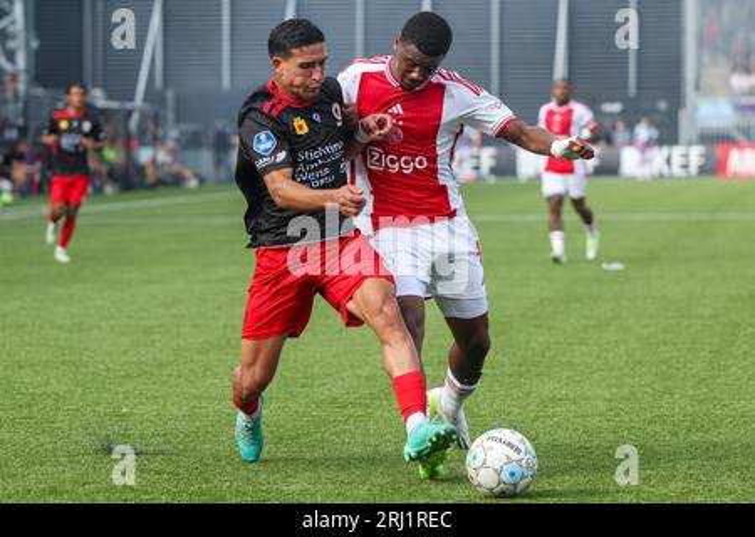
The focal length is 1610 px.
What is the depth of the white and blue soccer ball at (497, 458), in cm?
713.3
